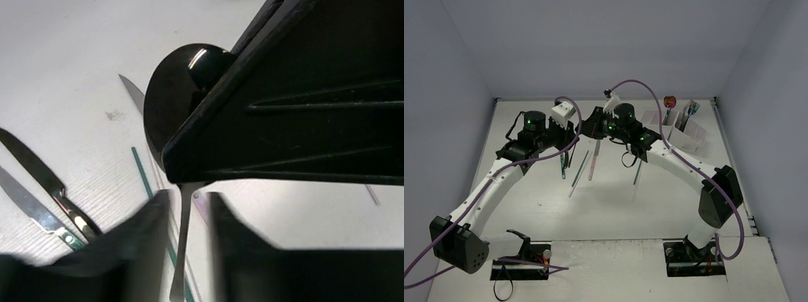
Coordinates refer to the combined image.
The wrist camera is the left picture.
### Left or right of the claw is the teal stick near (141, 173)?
left

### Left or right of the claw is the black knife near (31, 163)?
left

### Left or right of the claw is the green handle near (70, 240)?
left

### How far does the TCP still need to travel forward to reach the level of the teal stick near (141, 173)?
about 6 in

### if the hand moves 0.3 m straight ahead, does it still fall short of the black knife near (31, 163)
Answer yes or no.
no

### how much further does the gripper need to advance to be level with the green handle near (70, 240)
about 3 in

